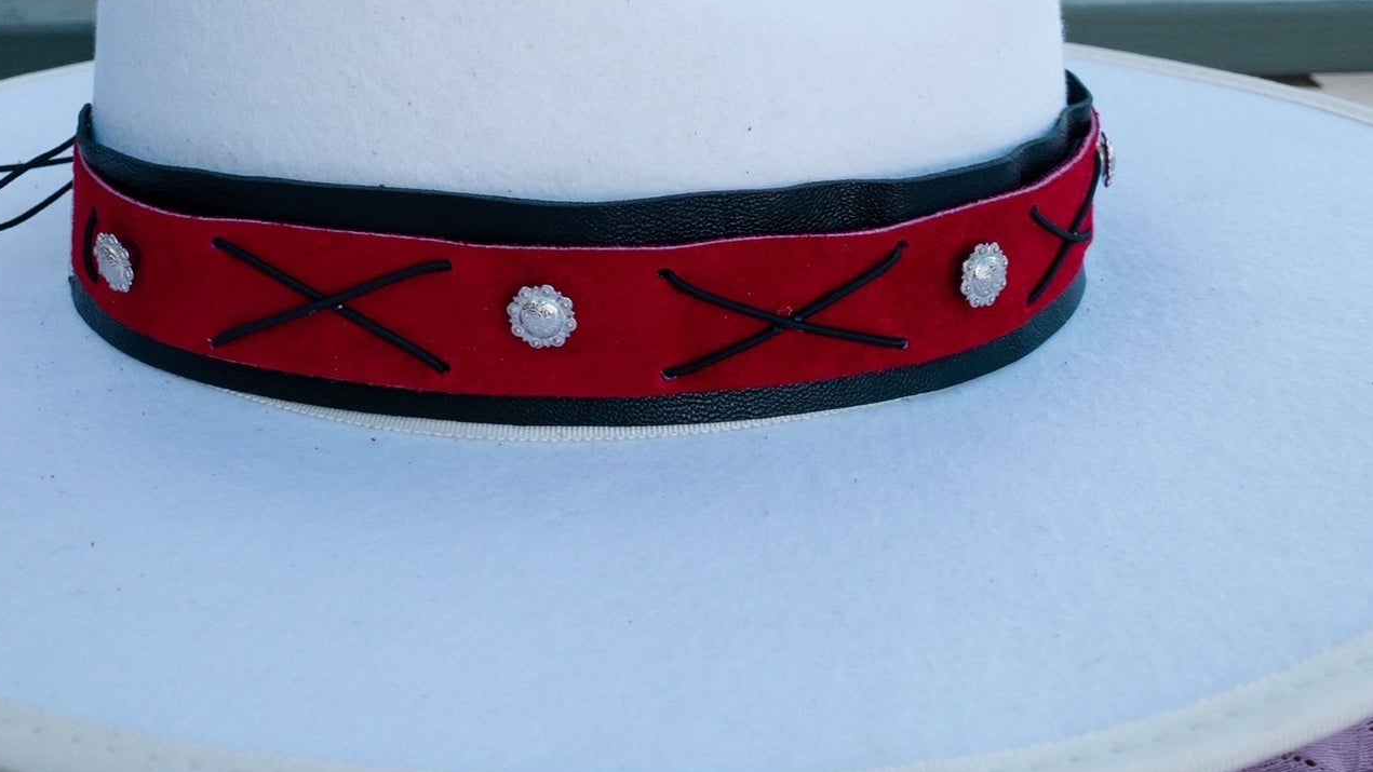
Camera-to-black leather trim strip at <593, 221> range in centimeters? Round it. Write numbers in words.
Forty-five centimetres
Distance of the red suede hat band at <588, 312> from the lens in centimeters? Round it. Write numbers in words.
Forty-six centimetres
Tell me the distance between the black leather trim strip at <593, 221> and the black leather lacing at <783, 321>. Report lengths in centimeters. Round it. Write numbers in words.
Four centimetres
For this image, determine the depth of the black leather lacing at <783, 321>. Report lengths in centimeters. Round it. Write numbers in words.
Forty-six centimetres
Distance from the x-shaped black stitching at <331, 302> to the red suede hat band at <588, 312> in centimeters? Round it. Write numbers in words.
Five centimetres
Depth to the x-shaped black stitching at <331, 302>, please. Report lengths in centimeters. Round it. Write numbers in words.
Forty-seven centimetres
